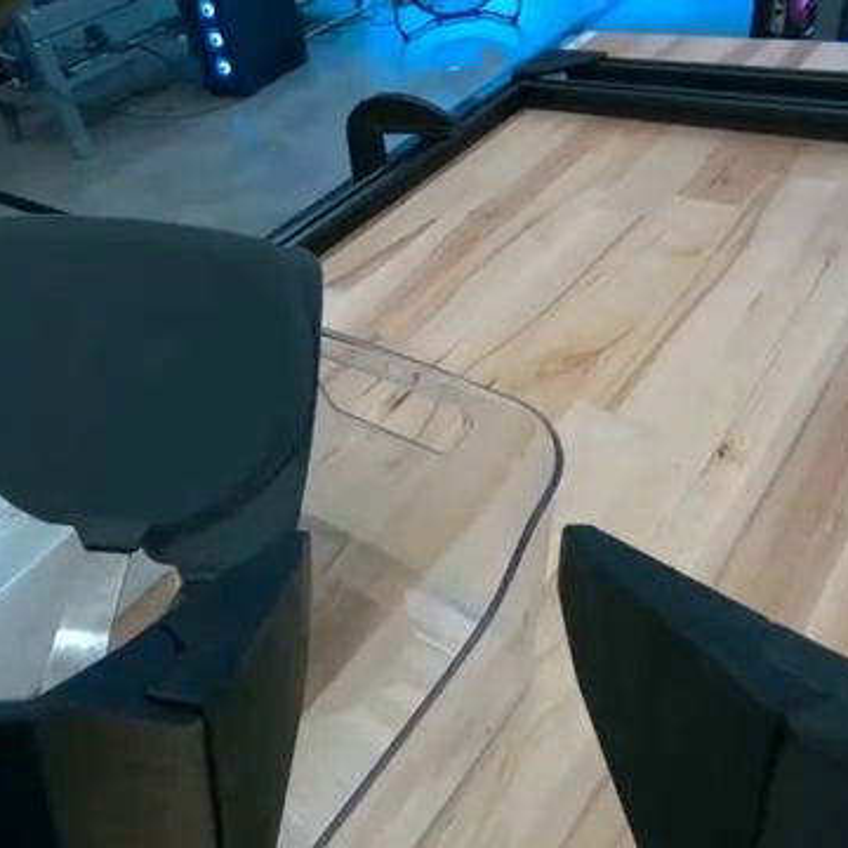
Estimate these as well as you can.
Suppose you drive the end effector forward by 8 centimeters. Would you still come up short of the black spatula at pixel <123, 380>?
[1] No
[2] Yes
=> [2]
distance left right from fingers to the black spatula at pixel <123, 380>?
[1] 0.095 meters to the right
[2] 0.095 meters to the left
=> [2]
